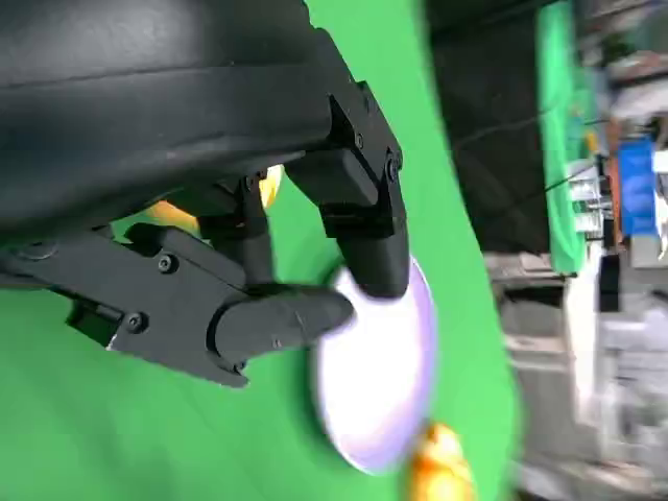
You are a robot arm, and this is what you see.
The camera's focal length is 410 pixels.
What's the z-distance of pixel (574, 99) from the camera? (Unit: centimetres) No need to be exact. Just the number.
107
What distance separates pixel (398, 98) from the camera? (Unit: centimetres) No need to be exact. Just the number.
47
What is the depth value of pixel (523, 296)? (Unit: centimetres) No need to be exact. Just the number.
304
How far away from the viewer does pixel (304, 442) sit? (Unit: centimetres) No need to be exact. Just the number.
31
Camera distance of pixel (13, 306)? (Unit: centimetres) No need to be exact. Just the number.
17
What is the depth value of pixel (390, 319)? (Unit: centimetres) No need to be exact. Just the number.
42
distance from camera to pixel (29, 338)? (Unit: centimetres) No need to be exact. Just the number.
18
